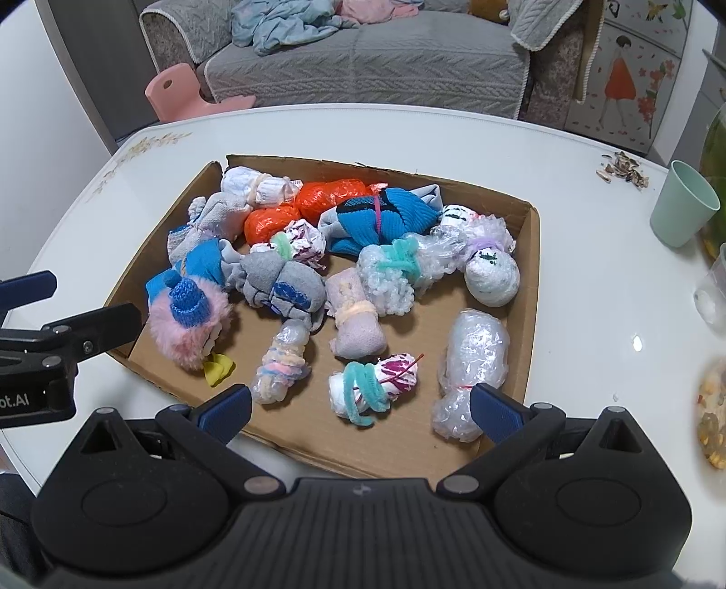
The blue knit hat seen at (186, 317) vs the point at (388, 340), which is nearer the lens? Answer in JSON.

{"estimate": "blue knit hat seen at (186, 317)"}

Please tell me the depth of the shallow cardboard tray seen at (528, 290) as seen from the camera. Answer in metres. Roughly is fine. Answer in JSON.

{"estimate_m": 0.20}

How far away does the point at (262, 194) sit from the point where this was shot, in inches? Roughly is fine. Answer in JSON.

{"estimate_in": 12}

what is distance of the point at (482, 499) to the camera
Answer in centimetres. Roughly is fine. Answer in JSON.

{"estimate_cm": 5}

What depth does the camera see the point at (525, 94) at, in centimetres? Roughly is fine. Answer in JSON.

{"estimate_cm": 87}

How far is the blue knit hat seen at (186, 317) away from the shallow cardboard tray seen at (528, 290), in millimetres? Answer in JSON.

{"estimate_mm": 231}

